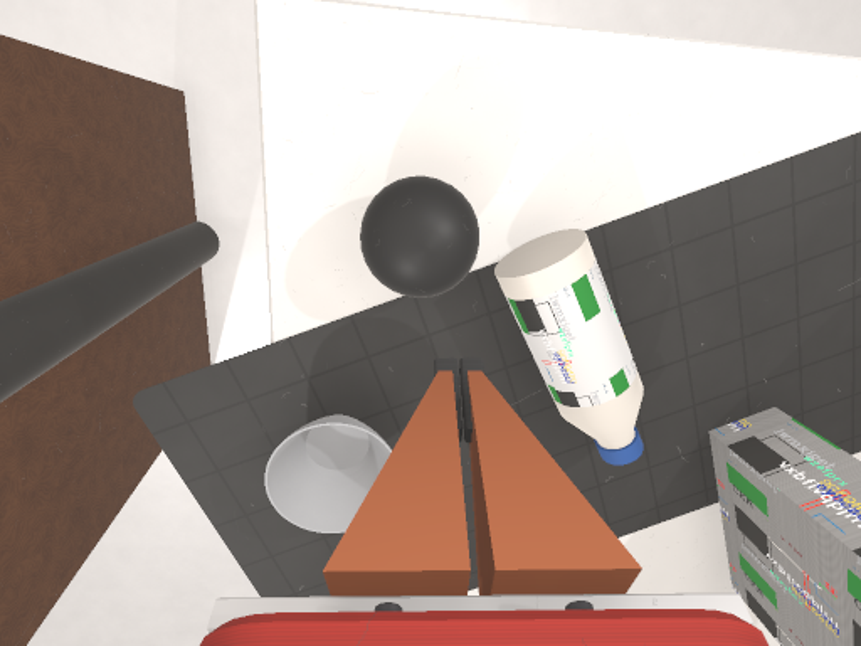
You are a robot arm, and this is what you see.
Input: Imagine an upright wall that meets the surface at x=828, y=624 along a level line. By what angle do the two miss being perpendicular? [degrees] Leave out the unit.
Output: 90
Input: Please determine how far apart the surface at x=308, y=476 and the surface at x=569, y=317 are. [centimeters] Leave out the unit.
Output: 20.8
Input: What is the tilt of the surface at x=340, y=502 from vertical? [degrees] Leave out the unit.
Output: 25
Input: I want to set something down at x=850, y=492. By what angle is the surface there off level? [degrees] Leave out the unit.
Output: 90
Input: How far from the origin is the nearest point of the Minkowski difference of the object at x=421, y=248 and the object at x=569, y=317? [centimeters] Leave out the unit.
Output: 1.8
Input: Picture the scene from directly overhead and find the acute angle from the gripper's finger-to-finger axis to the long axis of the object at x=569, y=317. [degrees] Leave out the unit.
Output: 63
